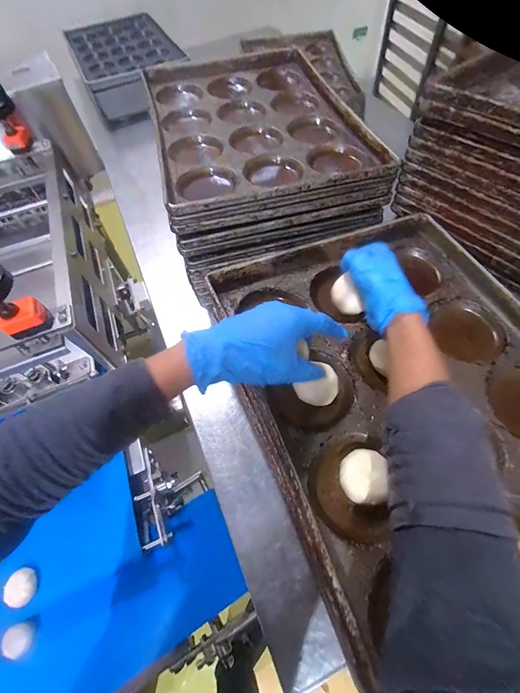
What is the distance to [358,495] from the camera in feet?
1.017

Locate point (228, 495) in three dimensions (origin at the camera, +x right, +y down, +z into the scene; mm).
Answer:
(-55, 257, 547)

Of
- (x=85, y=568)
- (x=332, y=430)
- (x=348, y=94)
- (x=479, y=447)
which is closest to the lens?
(x=479, y=447)

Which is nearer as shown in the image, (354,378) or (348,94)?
(354,378)

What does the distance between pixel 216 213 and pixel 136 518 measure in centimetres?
61.7

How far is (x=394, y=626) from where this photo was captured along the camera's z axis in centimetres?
20.1

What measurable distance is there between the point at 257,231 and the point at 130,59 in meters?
1.167

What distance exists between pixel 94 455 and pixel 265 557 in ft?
1.219

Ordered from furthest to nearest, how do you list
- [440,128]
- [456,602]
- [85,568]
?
[85,568] → [440,128] → [456,602]

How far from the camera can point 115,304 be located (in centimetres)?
93.1

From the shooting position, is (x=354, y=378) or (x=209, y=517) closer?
(x=354, y=378)

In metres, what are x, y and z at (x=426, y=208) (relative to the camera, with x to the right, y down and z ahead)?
(0.270, -0.223, 0.508)

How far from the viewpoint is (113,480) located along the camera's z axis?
0.689 metres

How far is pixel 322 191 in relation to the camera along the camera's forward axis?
49.7 centimetres

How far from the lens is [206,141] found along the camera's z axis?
59.6 cm

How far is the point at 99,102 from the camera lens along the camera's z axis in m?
1.135

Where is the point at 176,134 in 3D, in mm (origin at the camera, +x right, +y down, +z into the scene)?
(-163, -414, 614)

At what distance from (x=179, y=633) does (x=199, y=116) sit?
0.997 m

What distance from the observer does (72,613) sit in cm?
61.7

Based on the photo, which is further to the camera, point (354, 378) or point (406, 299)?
point (354, 378)

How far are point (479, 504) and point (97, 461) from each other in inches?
11.57

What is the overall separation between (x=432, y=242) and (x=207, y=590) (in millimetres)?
739

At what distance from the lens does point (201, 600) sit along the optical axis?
599mm
